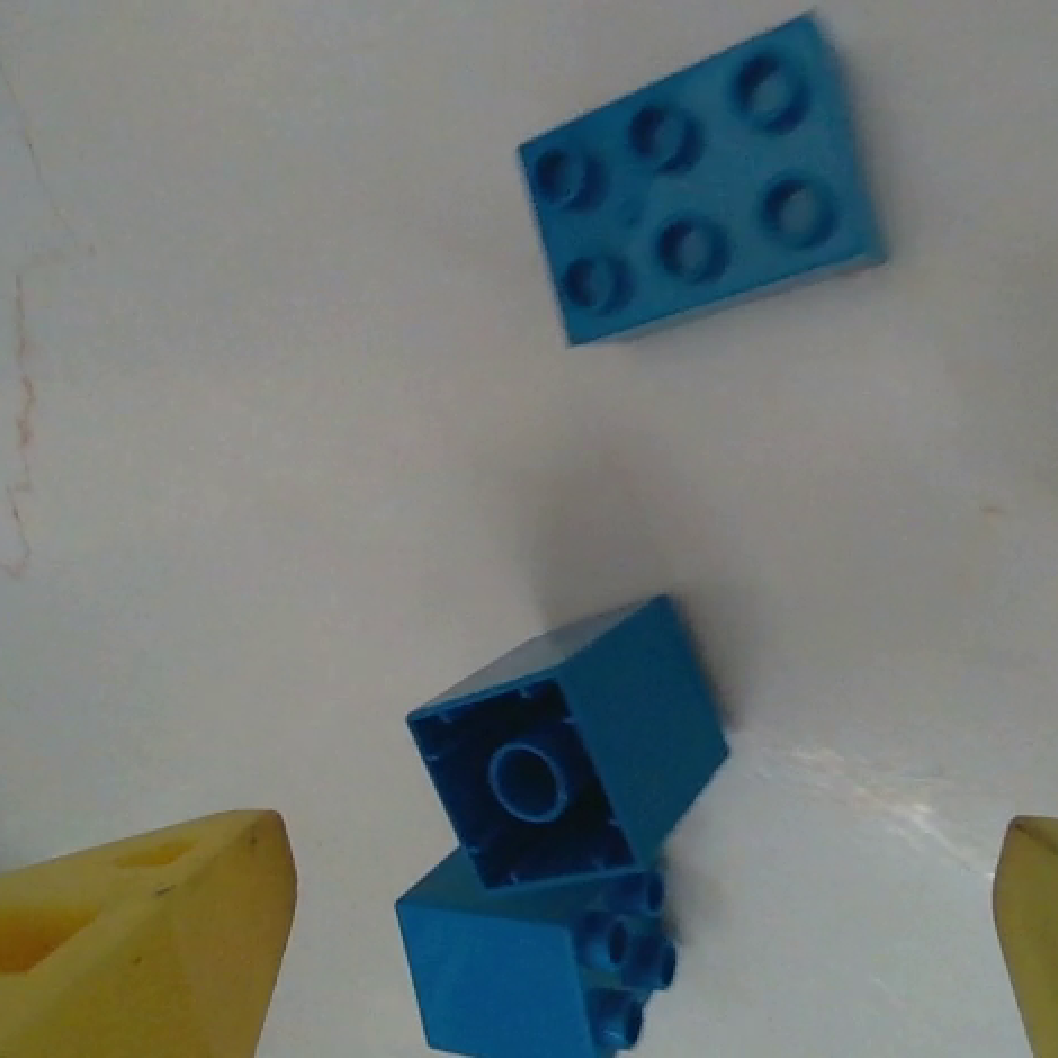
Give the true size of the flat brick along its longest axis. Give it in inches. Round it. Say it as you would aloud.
Two inches

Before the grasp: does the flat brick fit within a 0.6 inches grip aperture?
No

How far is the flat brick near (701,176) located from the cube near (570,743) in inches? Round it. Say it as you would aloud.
Three inches

